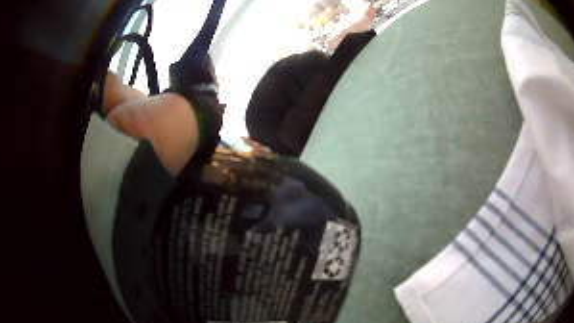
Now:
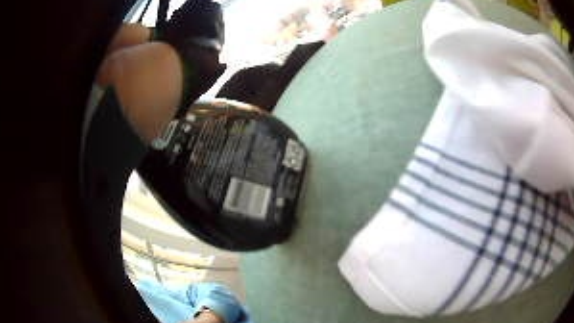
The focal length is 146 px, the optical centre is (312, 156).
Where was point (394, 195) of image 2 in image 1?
[461, 237]
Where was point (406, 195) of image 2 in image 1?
[471, 240]
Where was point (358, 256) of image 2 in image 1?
[416, 287]
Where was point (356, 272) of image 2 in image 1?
[410, 299]
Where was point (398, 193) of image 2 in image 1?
[465, 236]
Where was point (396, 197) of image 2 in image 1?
[462, 240]
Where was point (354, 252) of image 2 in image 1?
[413, 284]
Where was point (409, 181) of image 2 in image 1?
[478, 227]
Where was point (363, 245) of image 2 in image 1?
[423, 278]
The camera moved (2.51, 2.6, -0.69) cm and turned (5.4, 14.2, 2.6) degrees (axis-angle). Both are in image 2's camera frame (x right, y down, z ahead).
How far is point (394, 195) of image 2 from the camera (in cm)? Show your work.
In image 1: (461, 237)
Lens distortion: too large to triangulate
Depth by eye ≈ 7.0 cm
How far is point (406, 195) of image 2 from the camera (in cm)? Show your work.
In image 1: (471, 240)
Lens distortion: too large to triangulate
Depth by eye ≈ 6.5 cm
